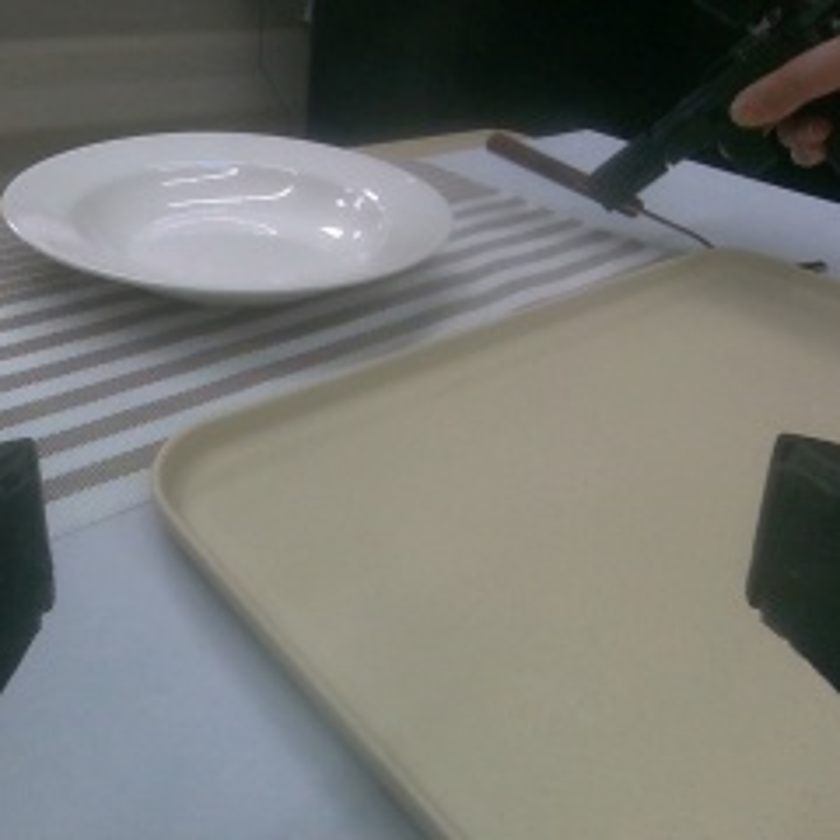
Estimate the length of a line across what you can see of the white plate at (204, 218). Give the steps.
True size ≈ 20.4 cm
Edge pixels: (5, 218), (449, 218)
Apparent size = 449 - 5 = 444 px
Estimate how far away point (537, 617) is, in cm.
20.6
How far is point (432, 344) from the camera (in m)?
0.307
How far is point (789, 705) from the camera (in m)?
0.189
